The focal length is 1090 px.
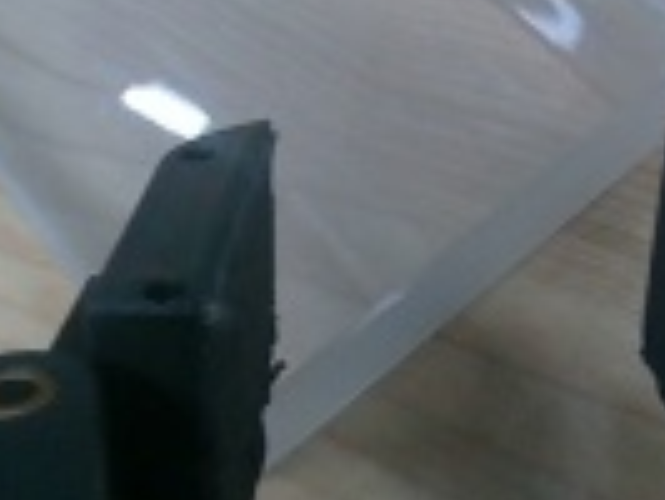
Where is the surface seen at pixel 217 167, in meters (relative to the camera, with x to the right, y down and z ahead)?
(-0.009, -0.007, 0.090)

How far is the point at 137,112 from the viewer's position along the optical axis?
0.150m

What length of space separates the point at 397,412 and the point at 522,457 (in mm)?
15

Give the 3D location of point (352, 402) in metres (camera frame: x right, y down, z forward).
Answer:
(0.002, 0.018, 0.129)

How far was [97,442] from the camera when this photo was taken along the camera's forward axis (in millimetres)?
65

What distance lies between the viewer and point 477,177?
13.9cm

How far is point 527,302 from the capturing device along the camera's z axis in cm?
13.2

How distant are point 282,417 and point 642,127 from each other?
5.9 centimetres

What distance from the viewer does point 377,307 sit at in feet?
0.439

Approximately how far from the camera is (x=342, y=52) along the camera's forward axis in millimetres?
150

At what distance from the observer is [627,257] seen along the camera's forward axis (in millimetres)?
133

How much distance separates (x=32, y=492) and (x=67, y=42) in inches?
4.20

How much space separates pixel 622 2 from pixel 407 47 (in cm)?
3.0

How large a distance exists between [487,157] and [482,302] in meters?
0.020

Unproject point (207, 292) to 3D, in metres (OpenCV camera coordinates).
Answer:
(-0.008, 0.003, 0.073)

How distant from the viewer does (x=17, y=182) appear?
0.147 metres

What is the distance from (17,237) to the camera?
0.144 metres
